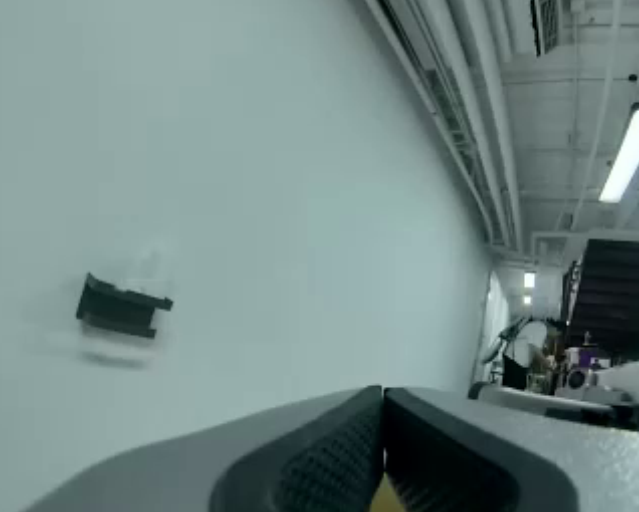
What is the distance between the spot at pixel (394,71) and the spot at pixel (607,29), measured point to point? Report lengths in centimetres. 130.2 cm
What is the distance between the spot at pixel (328,157) and the spot at pixel (378,21), measured point to point? Report lengths in centimetres. 75.4 cm
What is the distance between the spot at pixel (296,217) and the spot at pixel (290,278), measured point to point? Report lengths in centimetres. 20.6 cm
distance from camera to the spot at pixel (290,278)? Report lengths in centimetres. 104.0 cm
